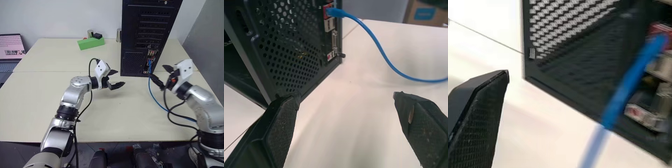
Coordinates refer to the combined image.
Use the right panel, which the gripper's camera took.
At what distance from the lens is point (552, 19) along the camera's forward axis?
0.256 meters

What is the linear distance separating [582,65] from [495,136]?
0.184 metres

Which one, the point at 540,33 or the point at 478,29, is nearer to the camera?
the point at 540,33

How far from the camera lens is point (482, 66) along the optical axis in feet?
1.159

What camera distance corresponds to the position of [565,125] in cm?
29.9

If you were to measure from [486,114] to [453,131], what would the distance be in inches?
0.68

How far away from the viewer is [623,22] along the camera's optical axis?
0.212 metres

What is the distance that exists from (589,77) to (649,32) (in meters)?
0.084

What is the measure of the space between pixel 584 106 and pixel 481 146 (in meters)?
0.226

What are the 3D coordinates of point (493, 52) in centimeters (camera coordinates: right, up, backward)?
(-8.7, 4.2, -37.2)

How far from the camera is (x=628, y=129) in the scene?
278mm

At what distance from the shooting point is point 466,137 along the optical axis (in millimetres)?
69

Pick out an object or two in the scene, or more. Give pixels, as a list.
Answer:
- cable (629, 78)

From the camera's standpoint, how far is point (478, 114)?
7.5cm

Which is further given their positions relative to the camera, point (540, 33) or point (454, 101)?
point (540, 33)

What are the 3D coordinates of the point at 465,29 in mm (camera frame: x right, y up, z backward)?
(-137, 80, -405)

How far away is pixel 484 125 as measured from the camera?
0.080m

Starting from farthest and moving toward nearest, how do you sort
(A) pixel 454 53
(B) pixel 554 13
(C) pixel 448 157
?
(A) pixel 454 53 → (B) pixel 554 13 → (C) pixel 448 157
